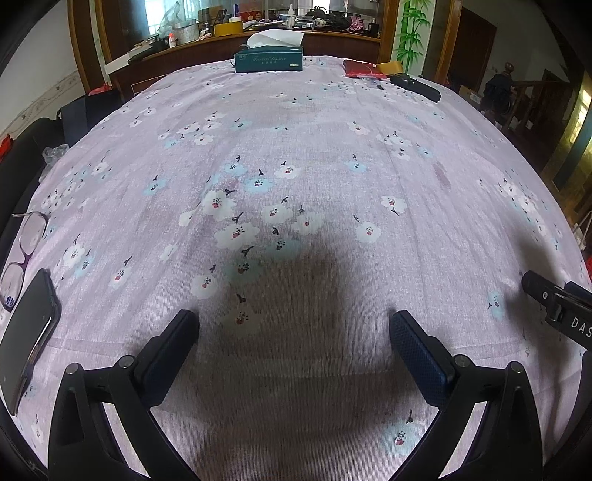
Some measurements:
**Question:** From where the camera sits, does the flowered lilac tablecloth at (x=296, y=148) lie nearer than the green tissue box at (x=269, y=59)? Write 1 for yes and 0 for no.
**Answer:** 1

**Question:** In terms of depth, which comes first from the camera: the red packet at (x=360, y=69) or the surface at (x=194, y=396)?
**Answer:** The surface at (x=194, y=396)

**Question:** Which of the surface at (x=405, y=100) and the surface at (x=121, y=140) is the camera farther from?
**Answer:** The surface at (x=405, y=100)

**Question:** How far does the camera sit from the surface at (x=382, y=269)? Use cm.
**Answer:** 13.0 centimeters

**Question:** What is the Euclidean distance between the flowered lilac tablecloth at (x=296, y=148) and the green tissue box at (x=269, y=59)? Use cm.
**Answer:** 34.1 centimeters

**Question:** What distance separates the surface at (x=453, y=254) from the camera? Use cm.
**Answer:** 13.6 centimeters

